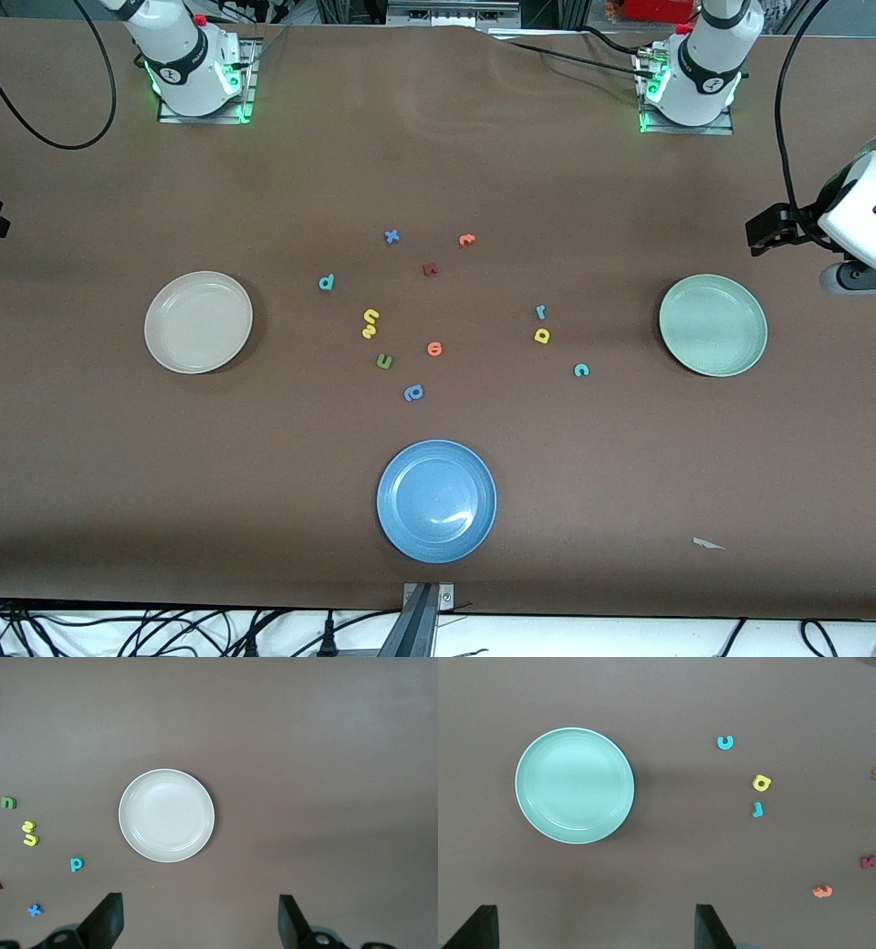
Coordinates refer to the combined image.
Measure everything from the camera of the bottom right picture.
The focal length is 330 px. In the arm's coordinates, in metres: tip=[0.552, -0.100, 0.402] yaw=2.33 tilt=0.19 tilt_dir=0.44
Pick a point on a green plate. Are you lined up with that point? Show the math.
Green plate: pixel (575, 786)
Going straight down, the gripper lands at: (626, 760)
Gap right in the picture ≈ -0.088 m
Gap up in the picture ≈ -0.046 m
Picture right, in the arm's axes = (cos(yaw), sin(yaw)) = (cos(2.33), sin(2.33)) = (-0.688, 0.725)
Picture up, in the arm's axes = (-sin(yaw), cos(yaw)) = (-0.725, -0.688)
Move = gap right × picture right + gap up × picture up = -0.088 × (-0.688, 0.725) + (-0.046) × (-0.725, -0.688) = (0.094, -0.032) m
New position = tip + move = (0.552, -0.100) + (0.094, -0.032) = (0.646, -0.132) m
Length of the move = √(0.094² + (-0.032)²) = 0.099 m
Lined up (within 0.02 m)? 0.099 ≥ 0.02, so no
